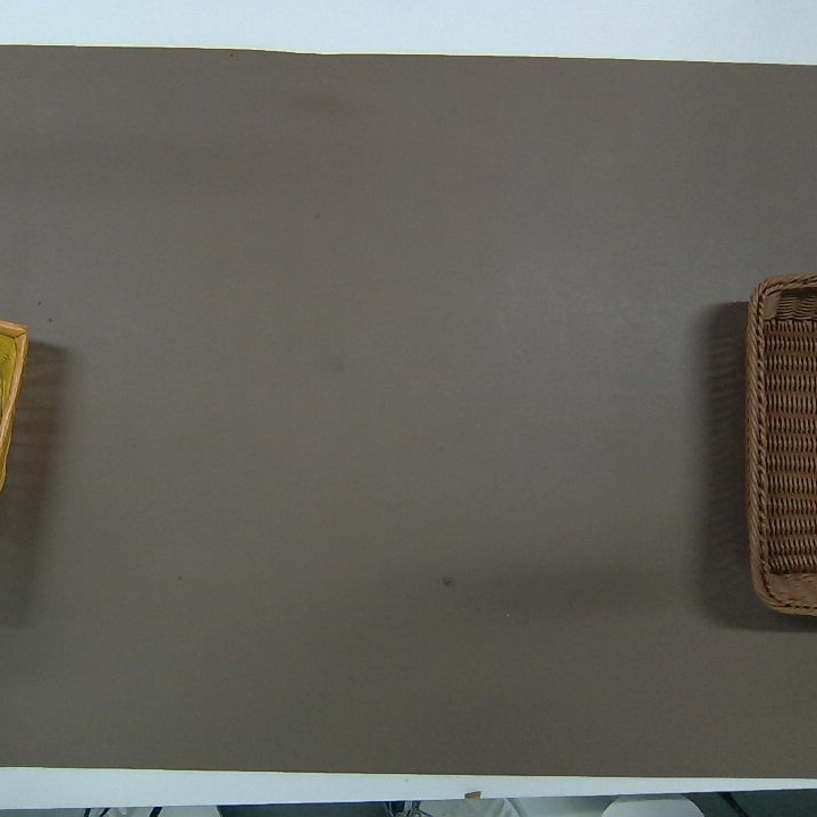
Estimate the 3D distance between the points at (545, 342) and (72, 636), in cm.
60.5
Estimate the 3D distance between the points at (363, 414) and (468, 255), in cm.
21.5
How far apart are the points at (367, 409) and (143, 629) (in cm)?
33.9
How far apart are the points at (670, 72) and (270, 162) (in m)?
0.467
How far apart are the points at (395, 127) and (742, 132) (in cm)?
39.3
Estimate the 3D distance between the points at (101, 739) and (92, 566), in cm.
17.9
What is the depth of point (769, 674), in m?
0.829
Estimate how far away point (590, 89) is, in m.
0.885
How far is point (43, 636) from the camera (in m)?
0.831
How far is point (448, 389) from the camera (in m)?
0.852
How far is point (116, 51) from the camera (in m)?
0.883
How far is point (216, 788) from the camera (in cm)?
81.8
